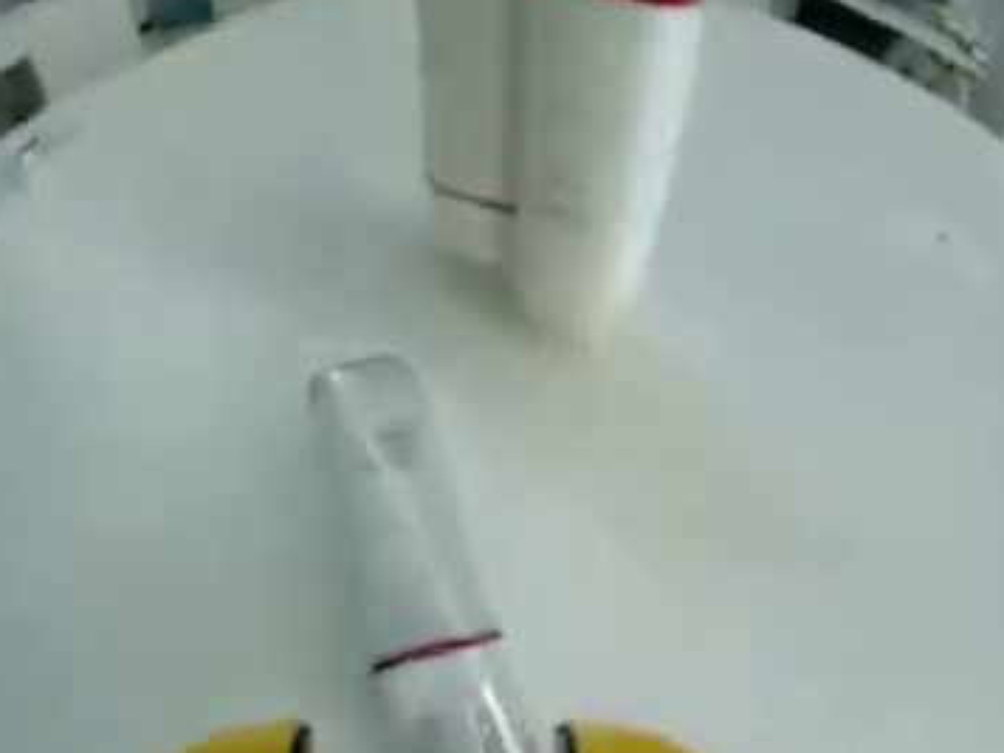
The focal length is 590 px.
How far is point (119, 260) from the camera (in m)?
0.234
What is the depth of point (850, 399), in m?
0.180
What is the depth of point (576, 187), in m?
0.143
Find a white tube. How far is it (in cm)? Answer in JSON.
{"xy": [430, 633], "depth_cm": 11.5}
